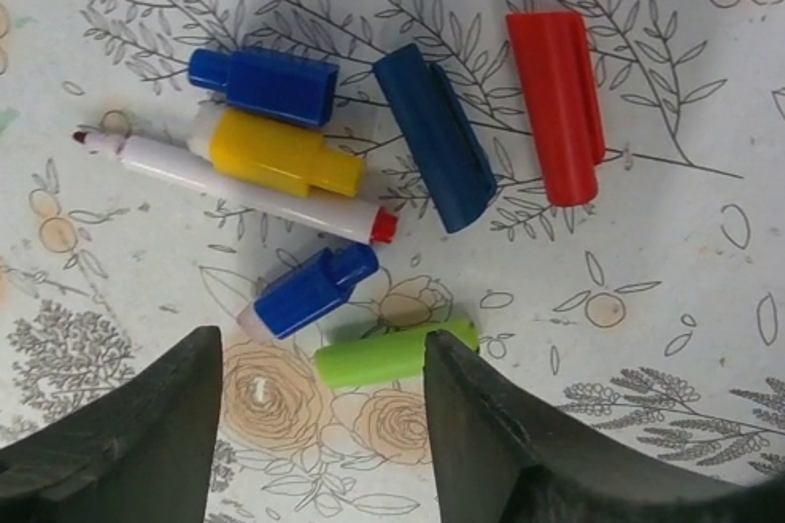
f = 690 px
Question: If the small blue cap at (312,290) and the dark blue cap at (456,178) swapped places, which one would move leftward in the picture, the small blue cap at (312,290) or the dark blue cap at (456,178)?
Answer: The dark blue cap.

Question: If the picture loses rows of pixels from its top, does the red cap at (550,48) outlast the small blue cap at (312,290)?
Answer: No.

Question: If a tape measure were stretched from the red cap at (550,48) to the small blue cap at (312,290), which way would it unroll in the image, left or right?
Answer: Left.

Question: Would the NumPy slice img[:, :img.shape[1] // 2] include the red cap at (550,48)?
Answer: No.

